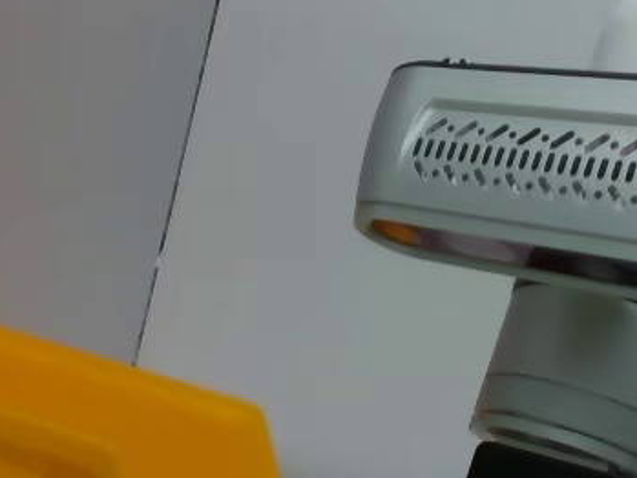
Q: What's the z-distance of the spot at pixel (258, 332) from the camera? [centimetres] Round it.
A: 89
Q: The spot at pixel (336, 453) vs the spot at pixel (6, 24), which is nearer the lens?
A: spot at pixel (6, 24)
Q: closest to cam between the spot at pixel (409, 345) and the spot at pixel (210, 447)?
A: spot at pixel (210, 447)
Q: Please report the distance between the lens and the spot at pixel (318, 207). [centimetres] Round it.
A: 88
Q: what is distance of the spot at pixel (285, 112) to the camera
[centimetres] Round it.
A: 90
Q: How far apart are the spot at pixel (336, 453) and the spot at pixel (6, 24) in real space, point to point? [centimetres] Round it.
A: 40
